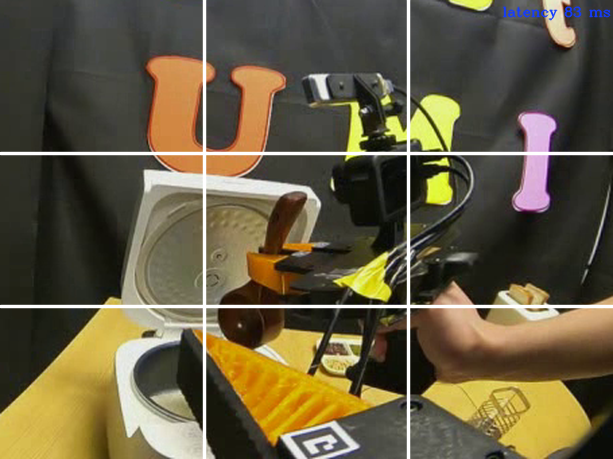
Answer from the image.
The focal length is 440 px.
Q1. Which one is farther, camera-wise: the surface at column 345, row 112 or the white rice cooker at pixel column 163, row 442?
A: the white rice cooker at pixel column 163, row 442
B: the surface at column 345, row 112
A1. B

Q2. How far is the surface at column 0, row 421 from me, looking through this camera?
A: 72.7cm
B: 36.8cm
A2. B

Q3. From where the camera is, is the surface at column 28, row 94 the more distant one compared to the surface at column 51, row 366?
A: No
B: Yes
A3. B

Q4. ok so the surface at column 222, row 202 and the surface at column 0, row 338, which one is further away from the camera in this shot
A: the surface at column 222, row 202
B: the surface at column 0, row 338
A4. B

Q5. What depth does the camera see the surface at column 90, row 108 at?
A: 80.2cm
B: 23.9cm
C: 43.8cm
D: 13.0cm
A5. A

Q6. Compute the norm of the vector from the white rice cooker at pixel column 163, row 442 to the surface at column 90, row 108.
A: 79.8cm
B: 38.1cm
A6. A

